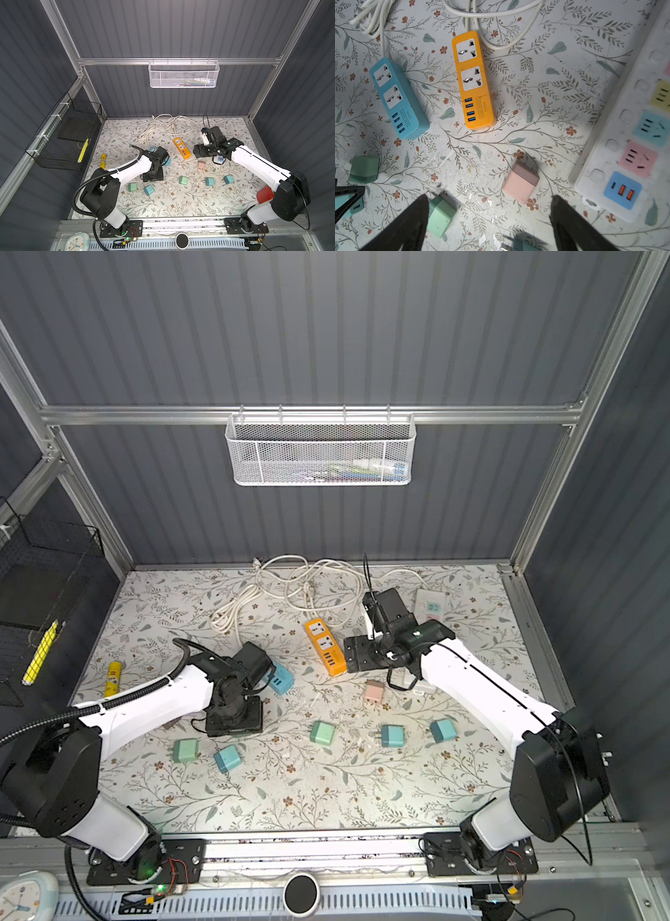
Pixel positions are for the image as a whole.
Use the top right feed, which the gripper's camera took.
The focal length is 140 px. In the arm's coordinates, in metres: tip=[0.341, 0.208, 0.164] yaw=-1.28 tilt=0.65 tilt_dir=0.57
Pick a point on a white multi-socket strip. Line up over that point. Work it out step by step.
White multi-socket strip: at (644, 130)
Spot straight below the gripper: (506, 168)
Gap right in the image ≈ 0.181 m
Gap up in the image ≈ 0.052 m
Image right, in the arm's axes = (cos(yaw), sin(yaw)) = (cos(-1.28), sin(-1.28)) = (0.287, -0.958)
Image up, in the arm's axes = (-sin(yaw), cos(yaw)) = (0.958, 0.287)
Move = gap right * image right + gap up * image up = 0.181 * (0.287, -0.958) + 0.052 * (0.958, 0.287) = (0.102, -0.158) m
New position = tip + move = (0.341, 0.208) + (0.102, -0.158) = (0.443, 0.050) m
Distance to move = sqrt(0.102^2 + (-0.158)^2) = 0.188 m
Lined up already (within 0.02 m)? 0.188 >= 0.02, so no
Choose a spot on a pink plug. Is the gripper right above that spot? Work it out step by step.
Pink plug: at (520, 184)
Spot straight below the gripper: (506, 168)
Gap right in the image ≈ 0.021 m
Gap up in the image ≈ -0.019 m
Image right, in the arm's axes = (cos(yaw), sin(yaw)) = (cos(-1.28), sin(-1.28)) = (0.287, -0.958)
Image up, in the arm's axes = (-sin(yaw), cos(yaw)) = (0.958, 0.287)
Move = gap right * image right + gap up * image up = 0.021 * (0.287, -0.958) + (-0.019) * (0.958, 0.287) = (-0.012, -0.026) m
New position = tip + move = (0.341, 0.208) + (-0.012, -0.026) = (0.329, 0.182) m
Distance to move = sqrt((-0.012)^2 + (-0.026)^2) = 0.029 m
Lined up (within 0.02 m)? 0.029 >= 0.02, so no
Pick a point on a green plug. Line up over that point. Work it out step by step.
Green plug: at (441, 219)
Spot straight below the gripper: (506, 168)
Gap right in the image ≈ -0.106 m
Gap up in the image ≈ -0.075 m
Image right, in the arm's axes = (cos(yaw), sin(yaw)) = (cos(-1.28), sin(-1.28)) = (0.287, -0.958)
Image up, in the arm's axes = (-sin(yaw), cos(yaw)) = (0.958, 0.287)
Move = gap right * image right + gap up * image up = -0.106 * (0.287, -0.958) + (-0.075) * (0.958, 0.287) = (-0.102, 0.080) m
New position = tip + move = (0.341, 0.208) + (-0.102, 0.080) = (0.239, 0.288) m
Distance to move = sqrt((-0.102)^2 + 0.080^2) = 0.130 m
Lined up already (within 0.02 m)? 0.130 >= 0.02, so no
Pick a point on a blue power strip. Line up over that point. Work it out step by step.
Blue power strip: at (398, 98)
Spot straight below the gripper: (506, 168)
Gap right in the image ≈ -0.199 m
Gap up in the image ≈ 0.119 m
Image right, in the arm's axes = (cos(yaw), sin(yaw)) = (cos(-1.28), sin(-1.28)) = (0.287, -0.958)
Image up, in the arm's axes = (-sin(yaw), cos(yaw)) = (0.958, 0.287)
Move = gap right * image right + gap up * image up = -0.199 * (0.287, -0.958) + 0.119 * (0.958, 0.287) = (0.057, 0.225) m
New position = tip + move = (0.341, 0.208) + (0.057, 0.225) = (0.398, 0.433) m
Distance to move = sqrt(0.057^2 + 0.225^2) = 0.232 m
Lined up already (within 0.02 m)? 0.232 >= 0.02, so no
